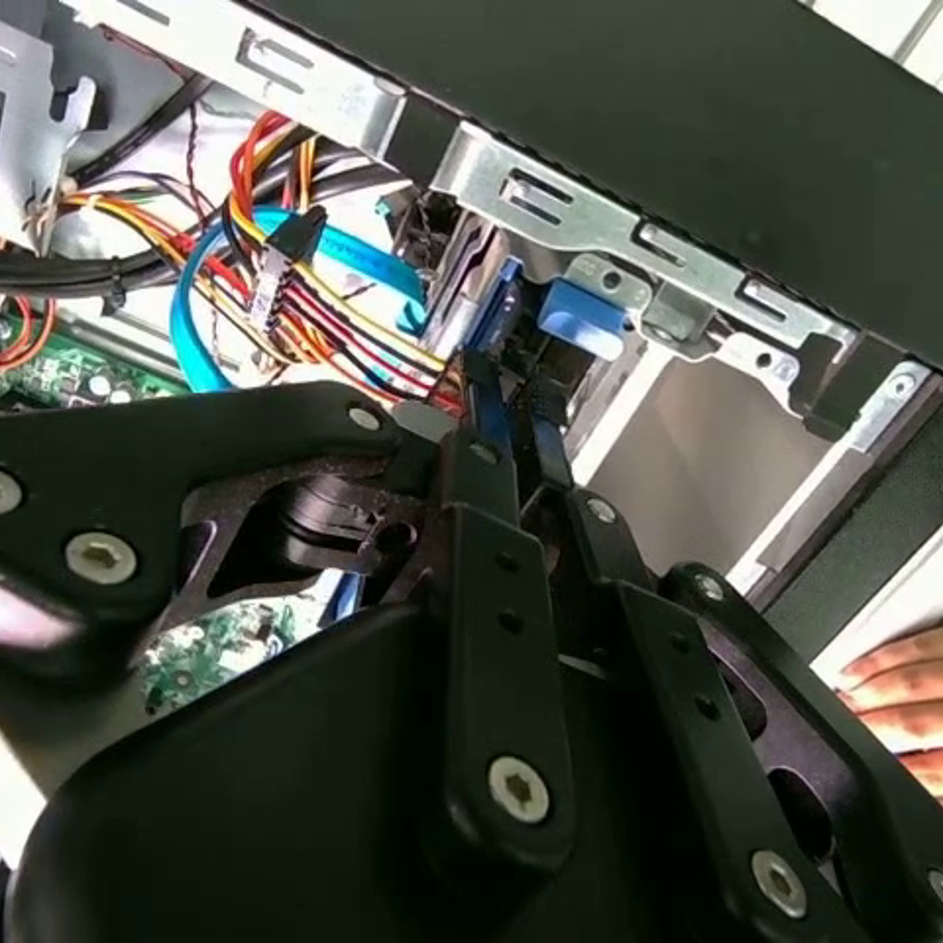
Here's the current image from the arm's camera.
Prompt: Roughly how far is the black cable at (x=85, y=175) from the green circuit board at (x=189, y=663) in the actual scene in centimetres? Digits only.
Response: 23

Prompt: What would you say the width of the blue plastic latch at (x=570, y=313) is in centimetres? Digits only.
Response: 1

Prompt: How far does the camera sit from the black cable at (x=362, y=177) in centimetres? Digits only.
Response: 22

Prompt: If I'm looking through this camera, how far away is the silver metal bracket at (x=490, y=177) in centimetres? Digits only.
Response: 13

